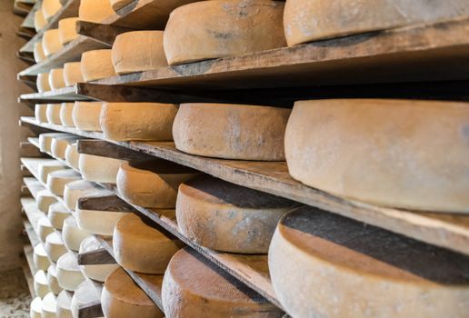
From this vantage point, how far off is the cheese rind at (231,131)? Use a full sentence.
From the lens, the cheese rind at (231,131) is about 4.7 ft away.
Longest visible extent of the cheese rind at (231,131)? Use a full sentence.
A ruler laid along the cheese rind at (231,131) would read about 1.0 ft.
